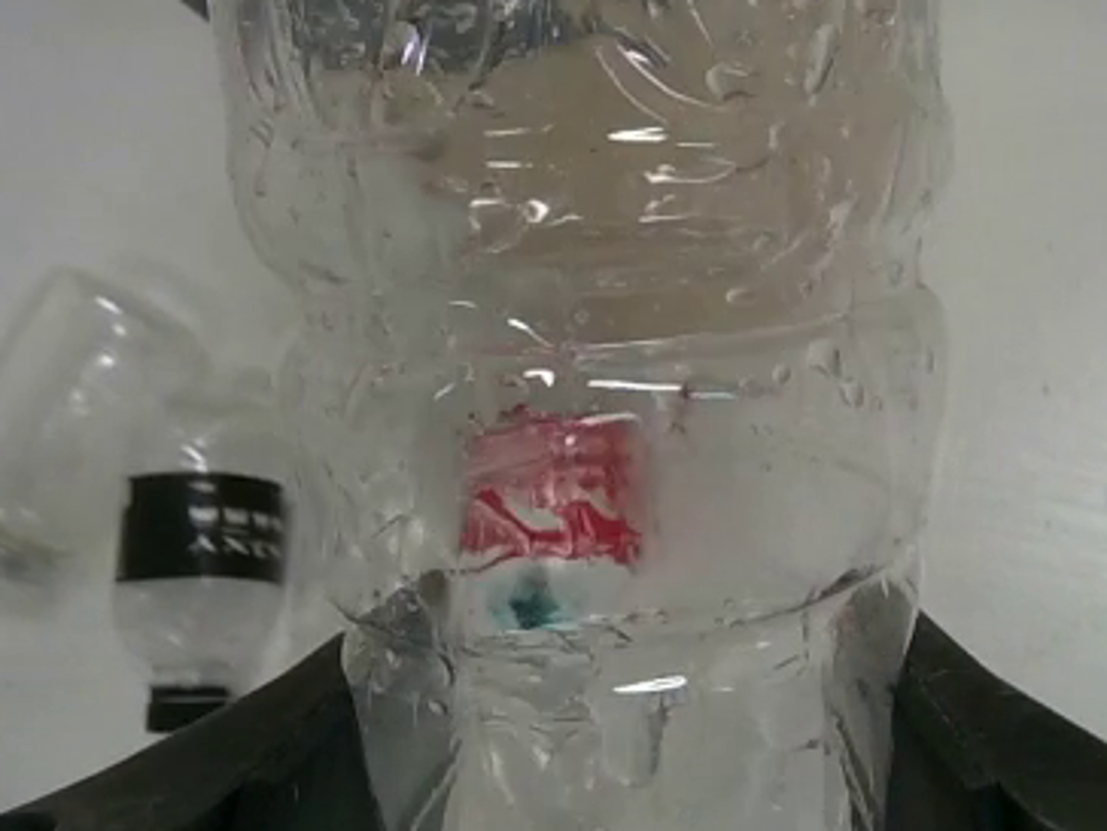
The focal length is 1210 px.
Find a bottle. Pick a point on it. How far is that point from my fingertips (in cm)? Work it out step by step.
Where the fingertips would meet: pixel (651, 599), depth ≈ 14.9 cm
Bottle: pixel (205, 525), depth ≈ 46.0 cm
Forward = object depth - fingertip depth = 46.0 - 14.9 = 31.1 cm
Right of the fingertips ≈ -18.2 cm
Down from the fingertips ≈ 1.2 cm
Straight-line distance = √(forward² + right² + down²) = √(31.1² + (-18.2)² + 1.2²) = 36.1 cm
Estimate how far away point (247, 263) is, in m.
0.555
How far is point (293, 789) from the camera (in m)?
0.087
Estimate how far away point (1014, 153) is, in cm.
48.0
